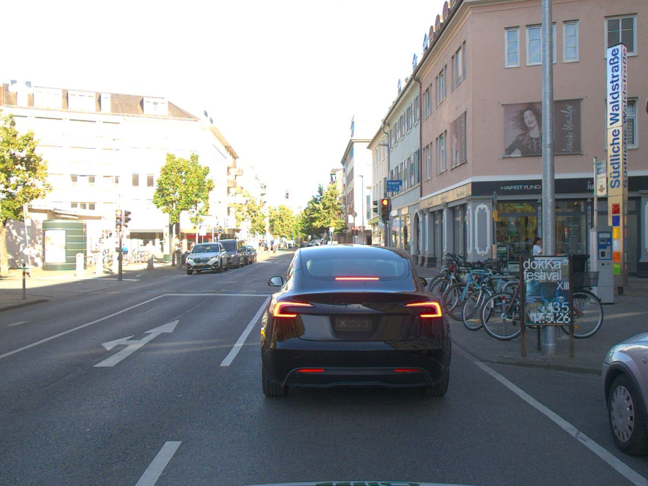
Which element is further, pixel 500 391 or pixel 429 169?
pixel 429 169

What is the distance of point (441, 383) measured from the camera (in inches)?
239

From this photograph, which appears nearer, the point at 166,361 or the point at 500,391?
the point at 500,391

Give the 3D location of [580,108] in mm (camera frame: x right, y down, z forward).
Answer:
(10248, -5108, 25915)

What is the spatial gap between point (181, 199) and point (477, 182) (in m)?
24.0

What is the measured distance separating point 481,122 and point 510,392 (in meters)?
22.1

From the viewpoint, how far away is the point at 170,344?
387 inches

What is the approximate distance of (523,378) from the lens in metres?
7.26

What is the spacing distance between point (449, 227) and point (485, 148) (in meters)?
6.01

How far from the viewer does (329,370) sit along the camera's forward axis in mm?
5682

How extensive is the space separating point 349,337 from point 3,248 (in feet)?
106

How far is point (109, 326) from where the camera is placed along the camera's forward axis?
12374 millimetres

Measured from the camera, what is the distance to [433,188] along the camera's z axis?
36.1 meters

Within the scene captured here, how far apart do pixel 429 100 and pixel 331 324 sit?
34061 millimetres

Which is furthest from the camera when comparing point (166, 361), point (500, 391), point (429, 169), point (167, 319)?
point (429, 169)

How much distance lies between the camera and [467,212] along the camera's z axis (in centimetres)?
2776

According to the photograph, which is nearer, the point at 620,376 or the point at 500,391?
the point at 620,376

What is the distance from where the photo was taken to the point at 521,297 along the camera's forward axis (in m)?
10.0

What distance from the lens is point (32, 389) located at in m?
6.87

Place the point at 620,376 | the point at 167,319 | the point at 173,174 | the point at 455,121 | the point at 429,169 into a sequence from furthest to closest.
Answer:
the point at 173,174, the point at 429,169, the point at 455,121, the point at 167,319, the point at 620,376

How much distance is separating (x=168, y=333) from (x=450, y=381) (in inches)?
245

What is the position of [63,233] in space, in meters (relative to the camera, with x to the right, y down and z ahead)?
(-14.39, -0.53, 36.40)

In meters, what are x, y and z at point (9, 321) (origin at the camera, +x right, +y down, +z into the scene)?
(-6.70, 1.60, 14.06)
